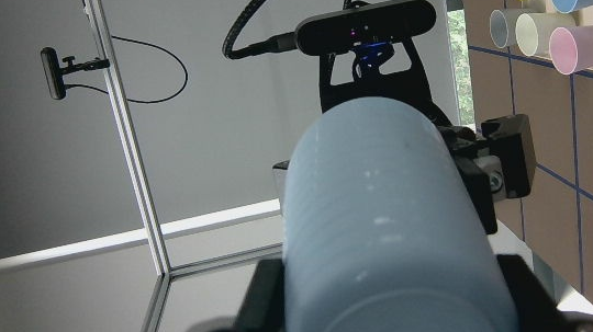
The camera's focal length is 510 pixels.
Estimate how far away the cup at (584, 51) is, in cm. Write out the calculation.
Real size ≈ 6.5 cm
Opposite edges: (583, 27), (586, 68)
Apparent size = √((586 - 583)² + (68 - 27)²) = 41 px
Distance from the camera = focal length · real size / apparent size = 510 · 6.5 / 41 = 80.9 cm
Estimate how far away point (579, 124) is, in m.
0.946
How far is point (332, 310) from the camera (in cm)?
11.9
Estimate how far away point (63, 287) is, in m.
2.345
